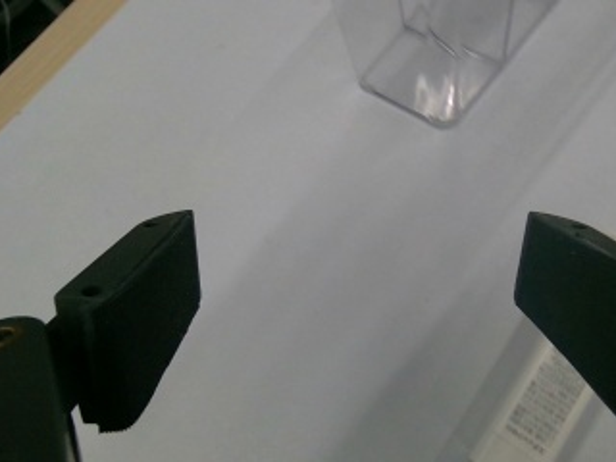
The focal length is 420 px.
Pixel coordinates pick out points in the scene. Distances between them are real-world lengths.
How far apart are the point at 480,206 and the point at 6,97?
375 mm

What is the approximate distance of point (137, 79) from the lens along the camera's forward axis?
0.904 feet

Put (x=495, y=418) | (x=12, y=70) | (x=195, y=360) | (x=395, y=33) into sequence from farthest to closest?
(x=12, y=70) → (x=395, y=33) → (x=195, y=360) → (x=495, y=418)

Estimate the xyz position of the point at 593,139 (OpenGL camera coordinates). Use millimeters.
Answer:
(121, 39, -169)

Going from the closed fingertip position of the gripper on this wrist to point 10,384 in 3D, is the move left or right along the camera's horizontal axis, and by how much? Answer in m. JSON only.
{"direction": "left", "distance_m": 0.056}

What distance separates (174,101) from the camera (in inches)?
10.15

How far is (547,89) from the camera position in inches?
7.24

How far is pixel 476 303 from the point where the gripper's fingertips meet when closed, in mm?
74

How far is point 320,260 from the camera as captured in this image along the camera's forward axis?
0.190 m

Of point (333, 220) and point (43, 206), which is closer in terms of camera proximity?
point (333, 220)

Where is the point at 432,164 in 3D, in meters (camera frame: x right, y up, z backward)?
(0.057, 0.031, -0.190)

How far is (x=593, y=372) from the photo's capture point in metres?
0.077

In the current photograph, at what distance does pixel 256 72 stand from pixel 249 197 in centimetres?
8.1

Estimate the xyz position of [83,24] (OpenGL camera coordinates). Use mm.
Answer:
(-185, 171, -354)

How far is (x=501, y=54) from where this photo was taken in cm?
19.7

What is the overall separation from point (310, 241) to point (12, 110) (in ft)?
0.957

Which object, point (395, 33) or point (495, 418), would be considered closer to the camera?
point (495, 418)

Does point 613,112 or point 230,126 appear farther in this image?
point 230,126

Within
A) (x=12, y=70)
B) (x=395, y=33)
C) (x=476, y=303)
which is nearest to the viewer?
(x=476, y=303)

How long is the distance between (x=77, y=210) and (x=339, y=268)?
0.537ft

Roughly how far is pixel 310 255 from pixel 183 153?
0.102 meters

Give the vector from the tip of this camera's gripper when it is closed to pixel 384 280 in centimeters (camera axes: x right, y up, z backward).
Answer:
(1.7, -1.3, -6.5)

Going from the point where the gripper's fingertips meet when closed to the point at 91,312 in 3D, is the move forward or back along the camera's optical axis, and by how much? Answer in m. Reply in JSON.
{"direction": "back", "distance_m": 0.046}

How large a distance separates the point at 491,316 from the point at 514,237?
34mm

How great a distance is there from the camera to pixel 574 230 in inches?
3.35

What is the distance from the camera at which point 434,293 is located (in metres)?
0.169

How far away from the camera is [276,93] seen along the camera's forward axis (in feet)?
0.770
